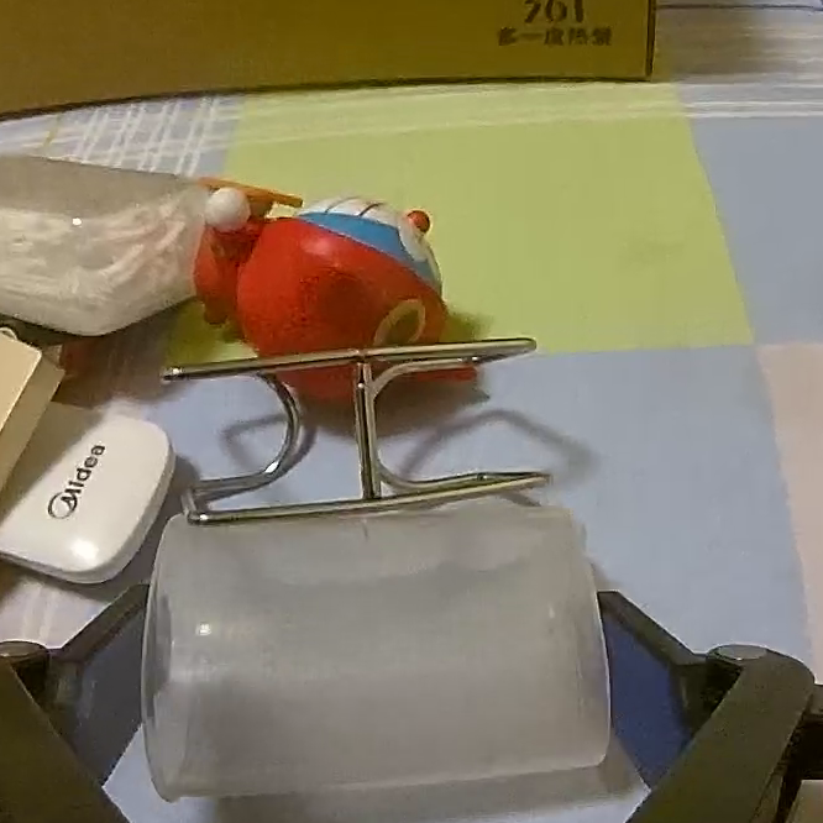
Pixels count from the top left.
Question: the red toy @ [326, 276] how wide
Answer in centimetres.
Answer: 3.2

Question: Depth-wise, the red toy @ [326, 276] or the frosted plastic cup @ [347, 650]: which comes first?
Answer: frosted plastic cup

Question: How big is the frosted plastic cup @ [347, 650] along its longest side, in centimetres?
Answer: 6.3

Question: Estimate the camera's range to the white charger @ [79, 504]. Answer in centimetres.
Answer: 18.9

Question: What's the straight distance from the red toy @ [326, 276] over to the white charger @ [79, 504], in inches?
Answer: 2.8

